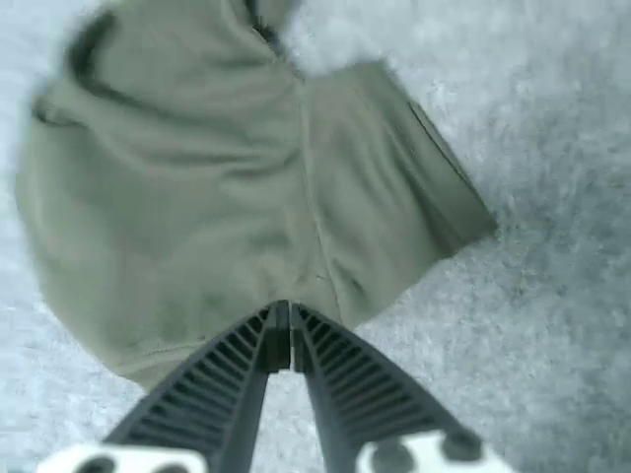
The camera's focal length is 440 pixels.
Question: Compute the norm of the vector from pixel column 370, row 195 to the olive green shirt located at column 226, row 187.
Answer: 0.087 m

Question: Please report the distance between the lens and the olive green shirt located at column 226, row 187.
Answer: 0.266 m

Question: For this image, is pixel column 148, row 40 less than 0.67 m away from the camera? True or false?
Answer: True

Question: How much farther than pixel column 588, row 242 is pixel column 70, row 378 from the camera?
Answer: 0.081 m

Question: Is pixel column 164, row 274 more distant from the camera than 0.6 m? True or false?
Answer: False

